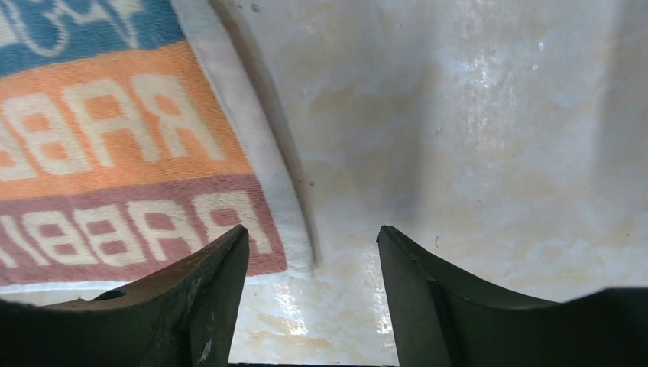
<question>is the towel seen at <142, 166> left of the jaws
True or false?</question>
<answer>True</answer>
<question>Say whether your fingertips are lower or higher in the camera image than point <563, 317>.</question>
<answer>Higher</answer>
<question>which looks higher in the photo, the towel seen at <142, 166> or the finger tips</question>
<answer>The towel seen at <142, 166></answer>
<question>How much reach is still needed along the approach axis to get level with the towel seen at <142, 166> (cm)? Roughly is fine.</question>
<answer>3</answer>
